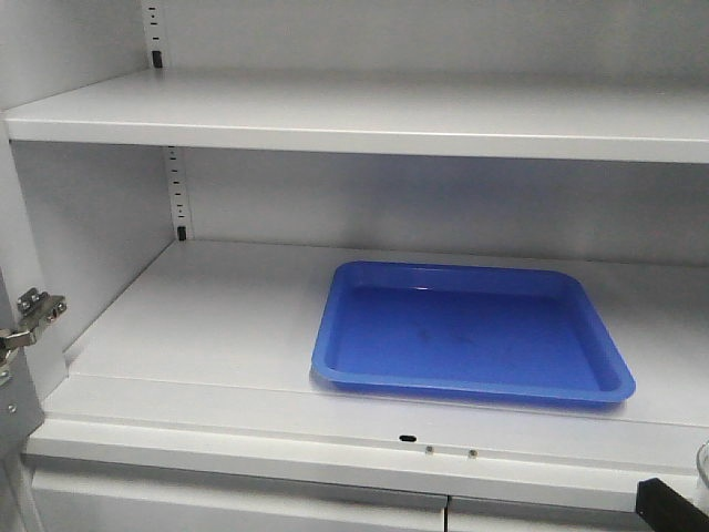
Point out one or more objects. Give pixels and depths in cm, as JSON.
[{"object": "blue plastic tray", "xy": [485, 330], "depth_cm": 67.8}, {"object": "slotted shelf rail", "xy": [154, 23], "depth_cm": 79.8}]
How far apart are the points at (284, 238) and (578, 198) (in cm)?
47.8
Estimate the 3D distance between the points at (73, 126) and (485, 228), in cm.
60.5
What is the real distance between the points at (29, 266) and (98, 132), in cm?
14.9
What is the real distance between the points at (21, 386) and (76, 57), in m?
0.38
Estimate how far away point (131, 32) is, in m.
0.76
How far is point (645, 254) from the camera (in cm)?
86.2
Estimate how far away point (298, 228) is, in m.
0.92
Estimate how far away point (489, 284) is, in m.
0.76
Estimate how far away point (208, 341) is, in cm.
66.6
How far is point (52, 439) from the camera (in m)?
0.55
